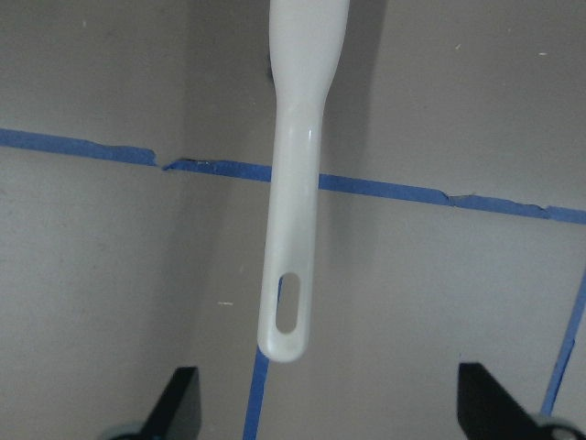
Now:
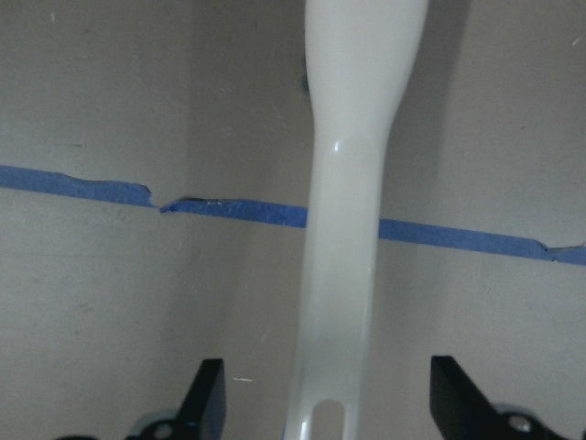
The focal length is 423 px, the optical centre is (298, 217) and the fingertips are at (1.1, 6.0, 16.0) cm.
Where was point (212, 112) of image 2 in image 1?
[202, 94]
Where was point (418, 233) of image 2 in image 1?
[355, 185]
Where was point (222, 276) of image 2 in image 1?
[209, 220]
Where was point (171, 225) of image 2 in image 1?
[171, 180]
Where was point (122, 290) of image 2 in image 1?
[132, 231]
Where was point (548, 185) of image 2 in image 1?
[446, 149]
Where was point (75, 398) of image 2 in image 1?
[92, 323]
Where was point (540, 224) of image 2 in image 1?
[442, 178]
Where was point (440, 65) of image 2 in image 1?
[365, 62]
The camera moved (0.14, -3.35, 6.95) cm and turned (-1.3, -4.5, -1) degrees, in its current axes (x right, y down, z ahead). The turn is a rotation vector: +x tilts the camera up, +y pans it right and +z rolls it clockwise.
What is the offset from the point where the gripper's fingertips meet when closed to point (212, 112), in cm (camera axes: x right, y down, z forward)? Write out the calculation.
Match in image 1: (202, 94)
Lens distortion: small
Without the rotation = (202, 94) rotated by (1.3, 4.5, 1) degrees = (238, 84)
Disparity in y = 84 - 112 = -28 px
Pixels from centre = 84 - 217 = -133 px
Depth = (focal length * move down - pixels from centre * move ahead) / disparity = (423 * (-3.35) - (-133) * 6.95) / (-28) = (-1417.05 - (-924.35)) / (-28) = -492.7 / (-28) = 17.6 cm
Right of the camera = (x - centre x) * depth / focal length = (212 - 298) * 17.6 / 423 = -3.6 cm
Down from the camera = (y - centre y) * depth / focal length = (112 - 217) * 17.6 / 423 = -4.4 cm
Offset = (right, down, depth) - fingertips = (-3.6, -4.4, 17.6) - (1.1, 6.0, 16.0) = (-4.7, -10.4, 1.6) cm
Between the fingers? no
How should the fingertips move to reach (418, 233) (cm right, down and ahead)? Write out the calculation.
Match in image 1: (355, 185)
Lens distortion: small
Without the rotation = (355, 185) rotated by (1.3, 4.5, 1) degrees = (390, 176)
Disparity in y = 176 - 233 = -57 px
Pixels from centre = 176 - 217 = -41 px
Depth = (focal length * move down - pixels from centre * move ahead) / disparity = (423 * (-3.35) - (-41) * 6.95) / (-57) = (-1417.05 - (-284.95)) / (-57) = -1132.1 / (-57) = 19.9 cm
Right of the camera = (x - centre x) * depth / focal length = (418 - 298) * 19.9 / 423 = 5.6 cm
Down from the camera = (y - centre y) * depth / focal length = (233 - 217) * 19.9 / 423 = 0.8 cm
Offset = (right, down, depth) - fingertips = (5.6, 0.8, 19.9) - (1.1, 6.0, 16.0) = (4.5, -5.2, 3.9) cm
Between the fingers? no
